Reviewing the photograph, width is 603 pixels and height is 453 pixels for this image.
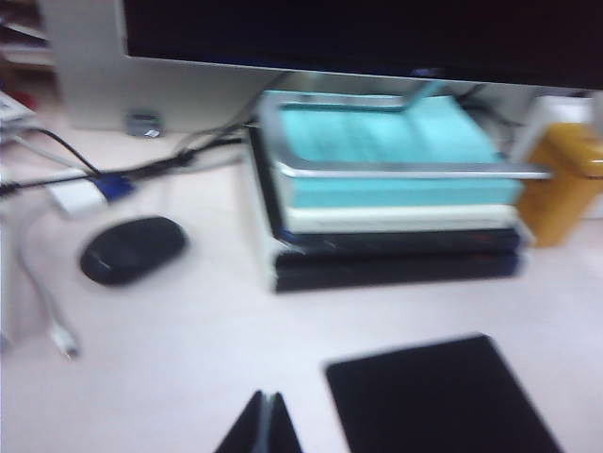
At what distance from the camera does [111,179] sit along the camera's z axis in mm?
471

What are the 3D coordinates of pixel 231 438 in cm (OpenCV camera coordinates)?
(-1.5, 3.9, 8.0)

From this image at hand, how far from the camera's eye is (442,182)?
439 millimetres

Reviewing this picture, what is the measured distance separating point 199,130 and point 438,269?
0.361 m

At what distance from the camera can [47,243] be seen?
0.415 m

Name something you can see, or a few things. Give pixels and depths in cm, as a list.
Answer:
- mouse [133,247]: 39.2 cm

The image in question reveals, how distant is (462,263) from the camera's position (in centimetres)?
46.2

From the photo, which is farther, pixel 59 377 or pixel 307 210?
pixel 307 210

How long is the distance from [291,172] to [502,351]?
270mm

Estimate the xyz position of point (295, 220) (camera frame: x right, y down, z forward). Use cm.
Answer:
(-1.3, -0.7, 40.5)

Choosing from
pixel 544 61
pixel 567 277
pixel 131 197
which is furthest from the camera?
pixel 567 277

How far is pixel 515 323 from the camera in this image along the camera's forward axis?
450 mm

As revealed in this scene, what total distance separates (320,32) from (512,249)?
31.0 cm

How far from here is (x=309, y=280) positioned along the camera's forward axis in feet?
1.372

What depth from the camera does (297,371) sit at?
368 mm

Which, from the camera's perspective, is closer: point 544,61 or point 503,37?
point 503,37

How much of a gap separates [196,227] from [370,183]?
0.193 meters

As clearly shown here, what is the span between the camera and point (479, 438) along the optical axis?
35.3cm
